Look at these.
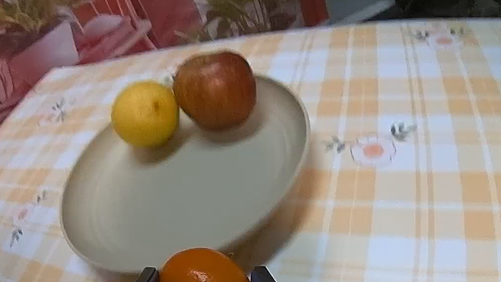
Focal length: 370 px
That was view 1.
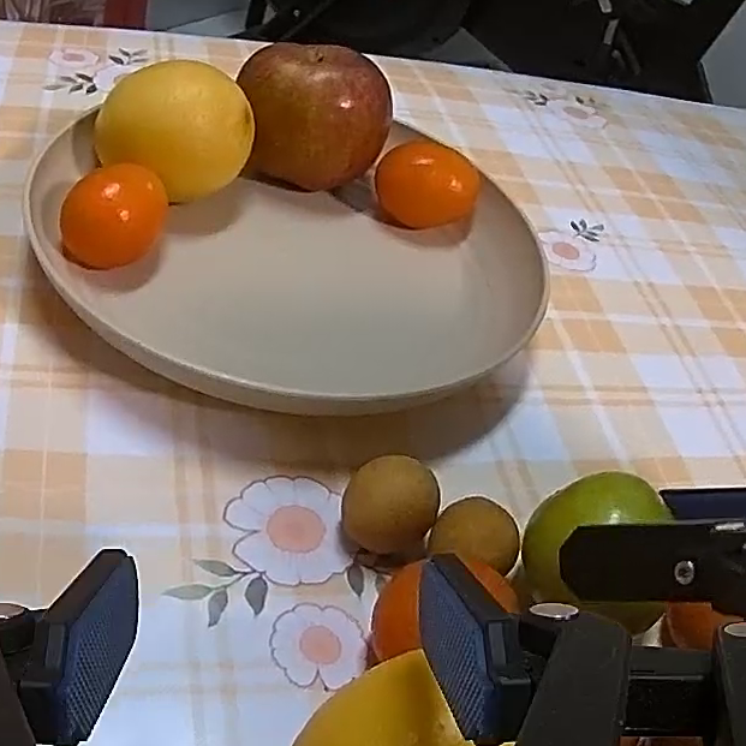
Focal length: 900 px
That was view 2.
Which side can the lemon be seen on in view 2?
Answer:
left
